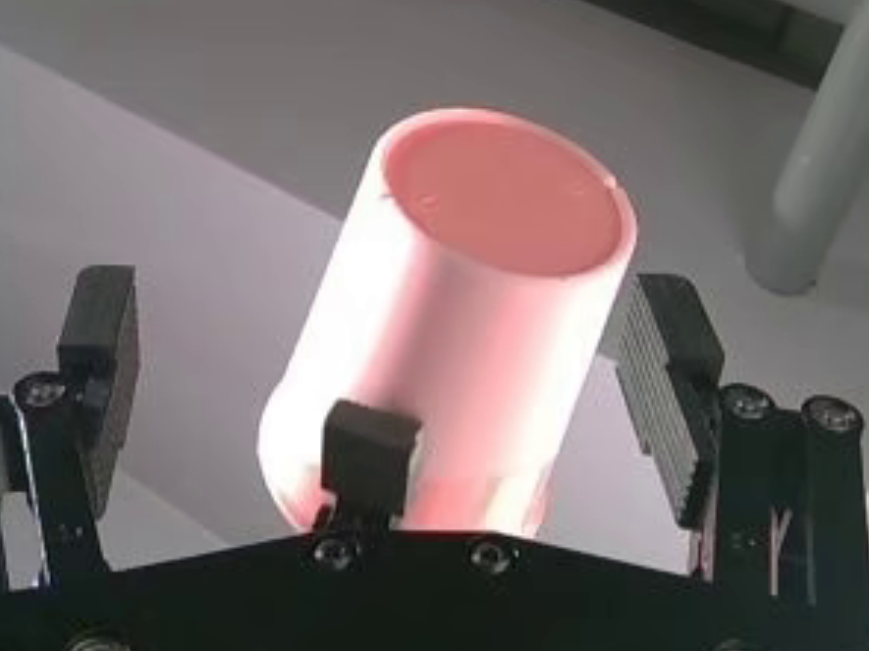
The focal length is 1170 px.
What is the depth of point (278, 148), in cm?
85.3
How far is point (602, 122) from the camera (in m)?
0.91
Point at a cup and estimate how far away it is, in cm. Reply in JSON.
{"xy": [472, 307], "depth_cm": 21.2}
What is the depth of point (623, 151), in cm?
88.1
